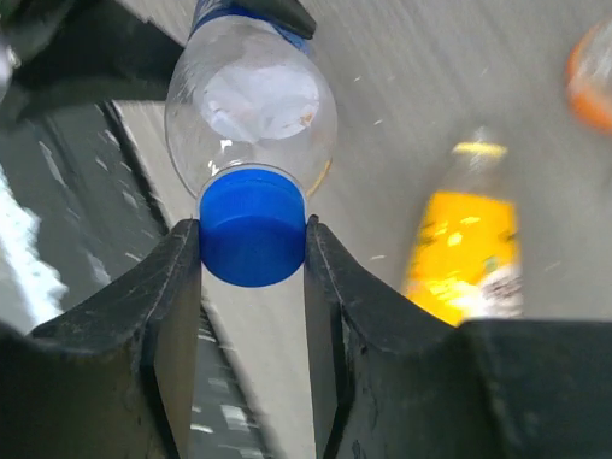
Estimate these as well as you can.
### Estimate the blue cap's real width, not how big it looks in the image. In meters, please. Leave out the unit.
0.027

